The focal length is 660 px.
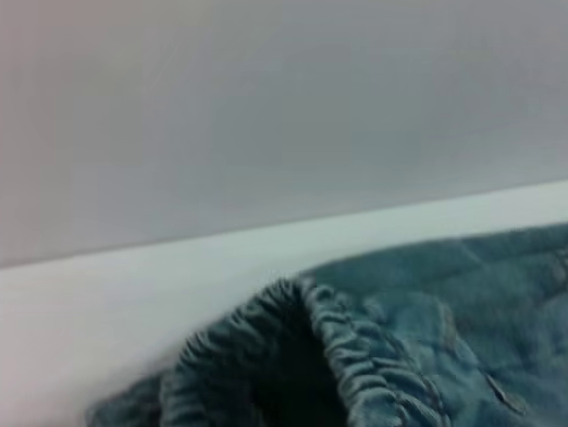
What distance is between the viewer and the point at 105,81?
0.255m

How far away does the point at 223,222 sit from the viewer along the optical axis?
346mm

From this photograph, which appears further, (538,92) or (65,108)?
(538,92)

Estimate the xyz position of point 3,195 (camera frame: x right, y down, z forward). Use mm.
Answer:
(-117, -8, 278)

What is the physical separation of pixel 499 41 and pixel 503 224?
134 millimetres

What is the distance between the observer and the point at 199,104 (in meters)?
0.283

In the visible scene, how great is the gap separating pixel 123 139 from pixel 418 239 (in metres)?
0.189

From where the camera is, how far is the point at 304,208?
1.210 feet

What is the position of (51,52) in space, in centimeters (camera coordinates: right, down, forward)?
(-8.3, -5.7, 23.7)

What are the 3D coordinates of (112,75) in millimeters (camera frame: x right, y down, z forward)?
(-65, -53, 254)

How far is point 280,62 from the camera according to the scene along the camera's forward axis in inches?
11.16

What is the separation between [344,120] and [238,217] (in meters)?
0.075

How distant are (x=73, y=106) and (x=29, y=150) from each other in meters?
0.027

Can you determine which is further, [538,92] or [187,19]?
[538,92]

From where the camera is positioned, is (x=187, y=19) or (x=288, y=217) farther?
(x=288, y=217)

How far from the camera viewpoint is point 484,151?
0.404 m

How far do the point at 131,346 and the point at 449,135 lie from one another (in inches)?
8.21

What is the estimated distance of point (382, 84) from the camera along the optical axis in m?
0.320

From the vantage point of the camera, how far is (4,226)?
0.291 meters

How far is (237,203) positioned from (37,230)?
98 mm

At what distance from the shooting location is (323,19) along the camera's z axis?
275 mm
